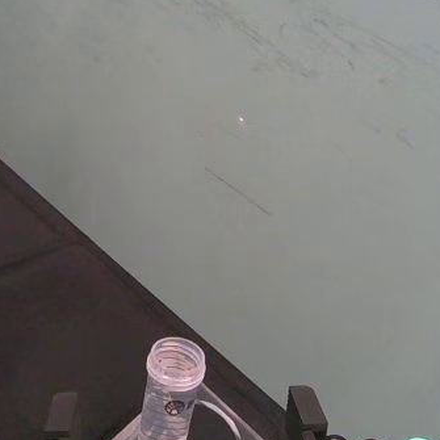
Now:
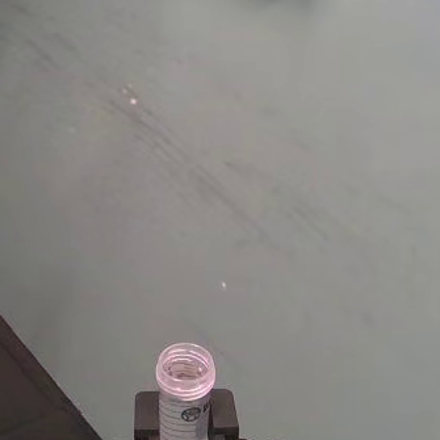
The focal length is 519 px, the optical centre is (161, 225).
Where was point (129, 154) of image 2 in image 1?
out of view
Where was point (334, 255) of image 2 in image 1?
[362, 66]
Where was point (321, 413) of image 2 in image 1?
[354, 240]
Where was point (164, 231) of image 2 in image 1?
[170, 69]
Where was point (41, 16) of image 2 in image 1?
out of view
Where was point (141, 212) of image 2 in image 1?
[141, 51]
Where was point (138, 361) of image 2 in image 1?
[157, 214]
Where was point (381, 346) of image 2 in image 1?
[418, 160]
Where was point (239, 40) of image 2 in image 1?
out of view
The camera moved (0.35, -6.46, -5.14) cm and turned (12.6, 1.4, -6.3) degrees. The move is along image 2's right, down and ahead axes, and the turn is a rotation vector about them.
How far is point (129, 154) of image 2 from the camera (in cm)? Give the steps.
Match in image 1: out of view, so can't triangulate
Estimated depth ≈ 85.7 cm
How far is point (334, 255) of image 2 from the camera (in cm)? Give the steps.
Match in image 1: (362, 66)
Lens distortion: small
Without the rotation = (362, 66) rotated by (-12.6, -1.4, 6.3) degrees = (350, 206)
Disparity in y = 206 − 255 = -49 px
Pixels from centre = 206 − 225 = -19 px
Depth = (focal length × move down − pixels from centre × move ahead) / disparity = (519 × (-6.46) − (-19) × (-5.14)) / (-49) = (-3352.74 − 97.66) / (-49) = -3450.4 / (-49) = 70.4 cm
